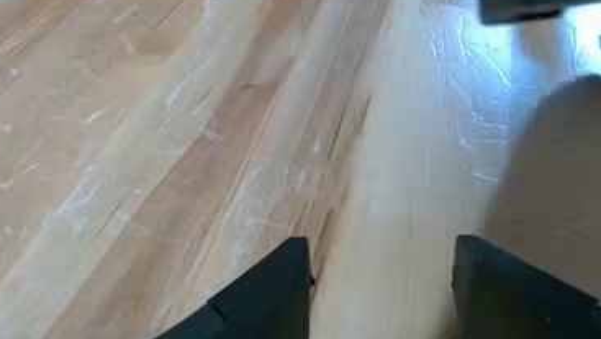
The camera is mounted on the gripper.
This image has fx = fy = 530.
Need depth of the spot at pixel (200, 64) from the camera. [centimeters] 20.5 centimeters
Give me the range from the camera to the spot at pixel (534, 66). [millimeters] 225 millimeters
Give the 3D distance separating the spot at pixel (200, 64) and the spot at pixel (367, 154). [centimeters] 7.4 centimeters
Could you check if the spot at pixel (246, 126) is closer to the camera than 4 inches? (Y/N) N
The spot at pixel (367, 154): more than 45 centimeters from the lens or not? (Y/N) N
